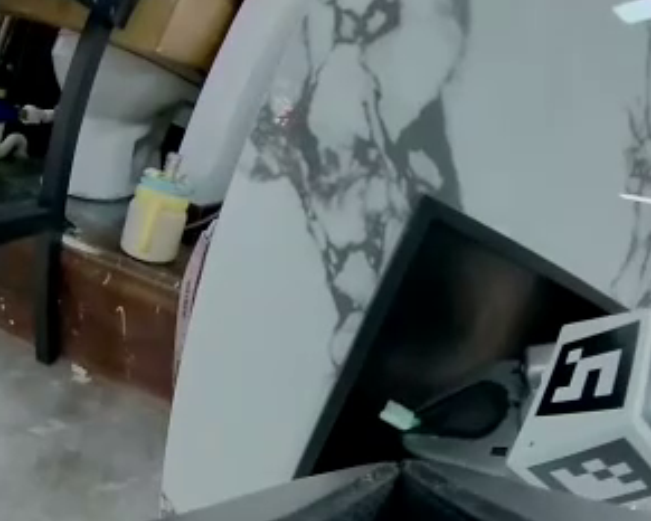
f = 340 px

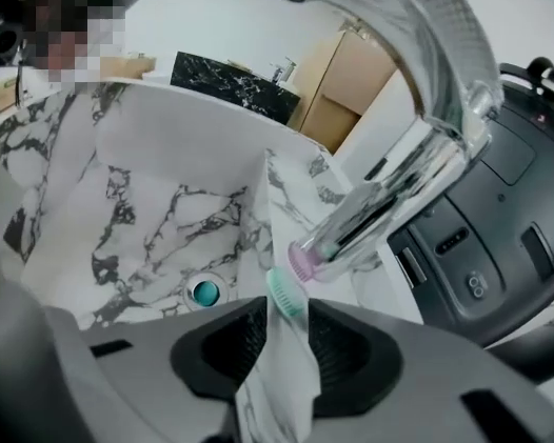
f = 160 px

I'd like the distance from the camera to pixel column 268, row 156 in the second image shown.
23 centimetres
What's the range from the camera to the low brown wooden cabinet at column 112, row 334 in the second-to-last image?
68 centimetres
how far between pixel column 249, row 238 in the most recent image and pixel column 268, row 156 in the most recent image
13 centimetres
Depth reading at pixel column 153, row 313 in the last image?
15 centimetres
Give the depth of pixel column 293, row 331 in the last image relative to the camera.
10 centimetres
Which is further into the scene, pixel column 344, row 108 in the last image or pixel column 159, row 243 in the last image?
Pixel column 344, row 108 in the last image
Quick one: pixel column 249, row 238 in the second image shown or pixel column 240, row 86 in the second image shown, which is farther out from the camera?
Pixel column 240, row 86 in the second image shown
